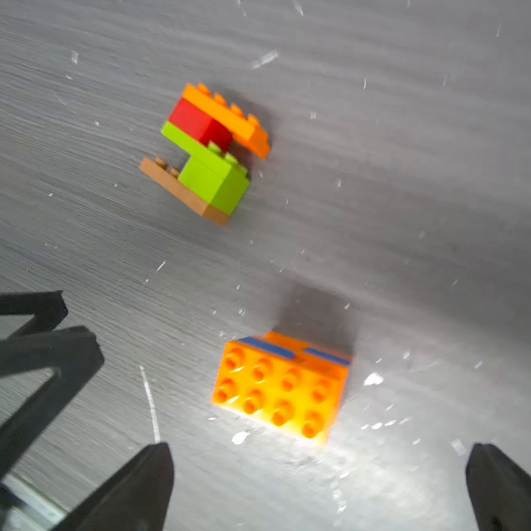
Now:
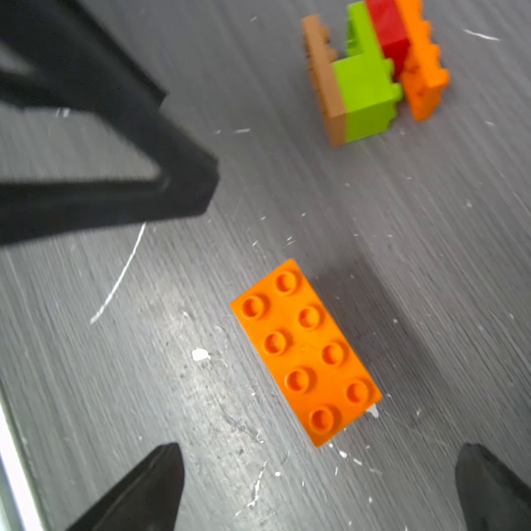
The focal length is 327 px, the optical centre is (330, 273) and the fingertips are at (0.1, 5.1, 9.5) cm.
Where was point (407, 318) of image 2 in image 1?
[353, 298]
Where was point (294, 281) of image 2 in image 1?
[237, 356]
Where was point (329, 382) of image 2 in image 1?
[299, 401]
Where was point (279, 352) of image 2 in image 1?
[258, 408]
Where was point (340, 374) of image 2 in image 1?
[302, 390]
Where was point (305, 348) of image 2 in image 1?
[272, 392]
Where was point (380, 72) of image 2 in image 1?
[211, 156]
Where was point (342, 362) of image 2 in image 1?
[298, 382]
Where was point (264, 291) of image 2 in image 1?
[225, 377]
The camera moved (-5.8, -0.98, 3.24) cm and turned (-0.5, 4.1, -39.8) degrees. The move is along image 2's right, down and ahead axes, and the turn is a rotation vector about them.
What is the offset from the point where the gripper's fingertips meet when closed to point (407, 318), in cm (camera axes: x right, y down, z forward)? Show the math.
Same point in image 1: (353, 298)
Lens distortion: small
With the camera's turn undone = (353, 298) rotated by (0.5, -4.1, 39.8) degrees = (311, 296)
Disparity in x = 311 - 407 = -96 px
Pixels from centre = 311 - 330 = -19 px
Depth = (focal length * move right - pixels from centre * move ahead) / disparity = (327 * (-5.8) - (-19) * 3.24) / (-96) = (-1896.6 - (-61.56)) / (-96) = -1835.04 / (-96) = 19.1 cm
Right of the camera = (x - centre x) * depth / focal length = (407 - 330) * 19.1 / 327 = 4.5 cm
Down from the camera = (y - centre y) * depth / focal length = (318 - 273) * 19.1 / 327 = 2.6 cm
Offset = (right, down, depth) - fingertips = (4.5, 2.6, 19.1) - (0.1, 5.1, 9.5) = (4.4, -2.5, 9.6) cm
Between the fingers? no
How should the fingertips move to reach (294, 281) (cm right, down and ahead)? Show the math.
Same point in image 1: (237, 356)
Lens distortion: small
With the camera's turn undone = (237, 356) rotated by (0.5, -4.1, 39.8) degrees = (181, 267)
Disparity in x = 181 - 294 = -113 px
Pixels from centre = 181 - 330 = -149 px
Depth = (focal length * move right - pixels from centre * move ahead) / disparity = (327 * (-5.8) - (-149) * 3.24) / (-113) = (-1896.6 - (-482.76)) / (-113) = -1413.84 / (-113) = 12.5 cm
Right of the camera = (x - centre x) * depth / focal length = (294 - 330) * 12.5 / 327 = -1.4 cm
Down from the camera = (y - centre y) * depth / focal length = (281 - 273) * 12.5 / 327 = 0.3 cm
Offset = (right, down, depth) - fingertips = (-1.4, 0.3, 12.5) - (0.1, 5.1, 9.5) = (-1.5, -4.8, 3.0) cm
Between the fingers? no
